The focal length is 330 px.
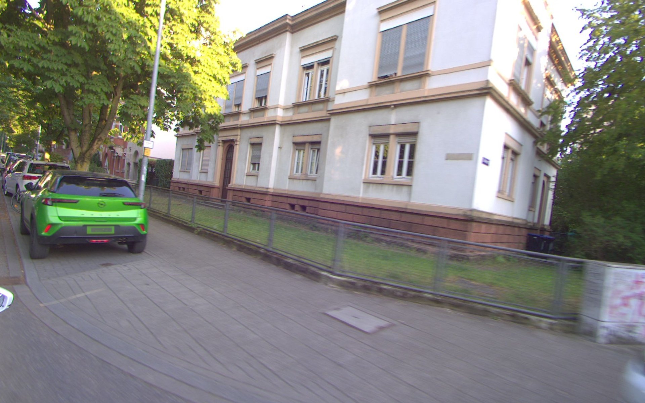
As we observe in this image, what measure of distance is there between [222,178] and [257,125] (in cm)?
466

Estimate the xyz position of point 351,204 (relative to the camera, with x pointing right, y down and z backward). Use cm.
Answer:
(105, -23, -1245)

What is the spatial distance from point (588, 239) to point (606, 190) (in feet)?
13.4

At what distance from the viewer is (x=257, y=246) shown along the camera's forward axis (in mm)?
7409

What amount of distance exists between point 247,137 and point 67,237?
13858 mm

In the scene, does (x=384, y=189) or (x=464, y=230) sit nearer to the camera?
(x=464, y=230)

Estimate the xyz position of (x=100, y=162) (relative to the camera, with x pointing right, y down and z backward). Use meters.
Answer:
(-27.73, -5.79, -41.15)

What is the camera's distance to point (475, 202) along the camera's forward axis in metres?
9.52

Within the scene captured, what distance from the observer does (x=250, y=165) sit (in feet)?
61.0

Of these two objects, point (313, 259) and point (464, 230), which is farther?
point (464, 230)

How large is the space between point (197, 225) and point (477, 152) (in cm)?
832

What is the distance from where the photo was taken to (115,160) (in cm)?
3971

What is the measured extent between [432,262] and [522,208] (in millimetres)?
7327

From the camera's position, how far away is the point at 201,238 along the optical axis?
28.7 ft

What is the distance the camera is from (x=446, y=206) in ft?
32.6

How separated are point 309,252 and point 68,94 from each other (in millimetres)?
9868

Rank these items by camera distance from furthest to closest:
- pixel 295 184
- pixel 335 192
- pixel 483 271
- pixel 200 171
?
pixel 200 171 > pixel 295 184 > pixel 335 192 > pixel 483 271

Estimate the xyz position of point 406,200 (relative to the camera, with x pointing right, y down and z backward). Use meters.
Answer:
(2.74, -0.31, -10.98)

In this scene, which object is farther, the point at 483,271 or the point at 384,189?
the point at 384,189

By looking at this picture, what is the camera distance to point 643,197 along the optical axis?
44.9 ft

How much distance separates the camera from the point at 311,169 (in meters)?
15.8

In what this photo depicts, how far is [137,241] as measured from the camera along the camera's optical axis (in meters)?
6.57

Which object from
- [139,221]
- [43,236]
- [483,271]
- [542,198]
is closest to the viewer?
[43,236]
